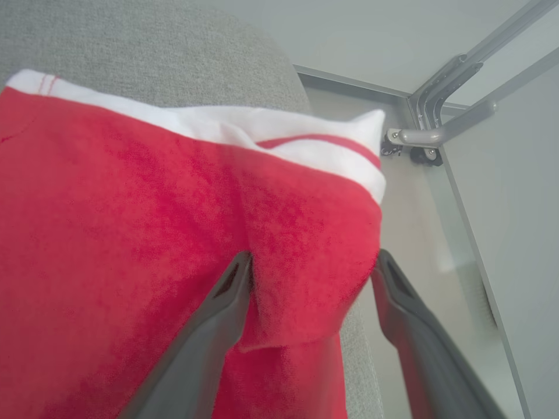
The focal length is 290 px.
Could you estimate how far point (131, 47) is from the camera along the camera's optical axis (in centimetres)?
19.0

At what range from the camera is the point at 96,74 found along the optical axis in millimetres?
172

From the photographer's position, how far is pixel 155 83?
0.616ft

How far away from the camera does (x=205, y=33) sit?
0.220m

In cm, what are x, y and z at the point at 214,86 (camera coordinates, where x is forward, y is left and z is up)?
(20.6, 4.4, 8.3)

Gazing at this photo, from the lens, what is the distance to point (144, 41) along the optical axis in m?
0.196

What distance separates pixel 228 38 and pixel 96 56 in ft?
0.308

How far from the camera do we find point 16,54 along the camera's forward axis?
0.155 metres

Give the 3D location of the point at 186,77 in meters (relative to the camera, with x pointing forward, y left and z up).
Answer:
(0.199, 0.060, 0.085)

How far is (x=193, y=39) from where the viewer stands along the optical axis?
0.213 metres

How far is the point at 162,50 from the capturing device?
0.199 m
